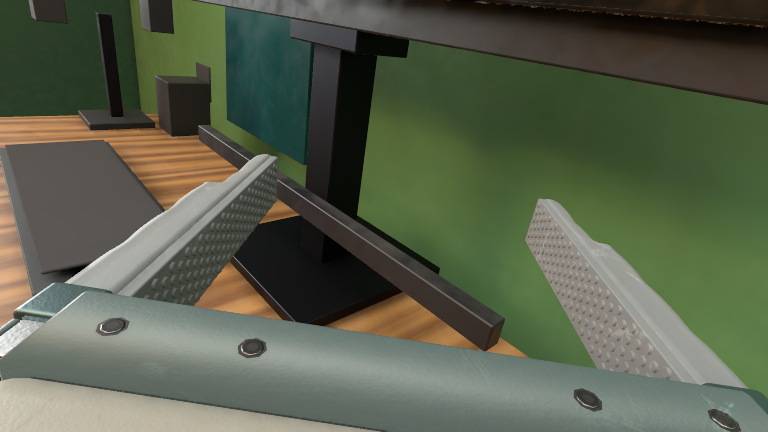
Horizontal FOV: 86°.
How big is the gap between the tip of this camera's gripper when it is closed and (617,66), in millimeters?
141

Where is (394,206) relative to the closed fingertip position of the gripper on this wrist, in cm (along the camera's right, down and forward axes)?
(1.1, -1.1, 64.5)

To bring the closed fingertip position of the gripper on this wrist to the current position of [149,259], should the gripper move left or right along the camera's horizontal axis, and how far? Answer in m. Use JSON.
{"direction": "left", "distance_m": 0.072}

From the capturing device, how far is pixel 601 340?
13.0 centimetres

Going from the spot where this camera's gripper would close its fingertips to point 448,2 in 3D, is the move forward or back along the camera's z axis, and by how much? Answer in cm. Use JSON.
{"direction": "forward", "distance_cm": 9.2}

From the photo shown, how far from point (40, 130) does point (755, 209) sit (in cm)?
119.7

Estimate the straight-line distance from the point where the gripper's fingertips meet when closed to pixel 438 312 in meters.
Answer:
0.156

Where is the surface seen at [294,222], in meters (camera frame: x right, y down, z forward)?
(-0.133, 0.010, 0.614)

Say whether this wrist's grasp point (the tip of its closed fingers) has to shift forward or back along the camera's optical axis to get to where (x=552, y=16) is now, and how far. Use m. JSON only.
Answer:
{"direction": "forward", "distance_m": 0.040}

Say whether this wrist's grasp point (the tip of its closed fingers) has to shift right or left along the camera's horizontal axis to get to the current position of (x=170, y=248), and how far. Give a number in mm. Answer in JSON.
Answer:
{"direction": "left", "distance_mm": 70}

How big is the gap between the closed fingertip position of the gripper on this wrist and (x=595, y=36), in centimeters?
14.6

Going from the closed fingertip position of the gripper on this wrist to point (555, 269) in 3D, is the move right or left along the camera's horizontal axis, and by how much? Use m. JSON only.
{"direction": "right", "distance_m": 0.061}

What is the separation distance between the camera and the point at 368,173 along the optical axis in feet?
2.936

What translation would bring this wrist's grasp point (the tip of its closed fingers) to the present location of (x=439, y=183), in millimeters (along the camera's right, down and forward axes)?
(91, -51, 545)

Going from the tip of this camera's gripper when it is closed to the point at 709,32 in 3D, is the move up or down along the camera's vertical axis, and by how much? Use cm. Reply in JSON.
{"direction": "up", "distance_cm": 7.9}

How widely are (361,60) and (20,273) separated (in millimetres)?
435

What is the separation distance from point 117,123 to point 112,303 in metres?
1.039

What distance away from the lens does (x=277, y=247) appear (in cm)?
54.3

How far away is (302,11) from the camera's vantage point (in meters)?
0.432

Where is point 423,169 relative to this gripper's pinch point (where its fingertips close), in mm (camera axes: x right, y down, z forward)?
(64, -79, 567)
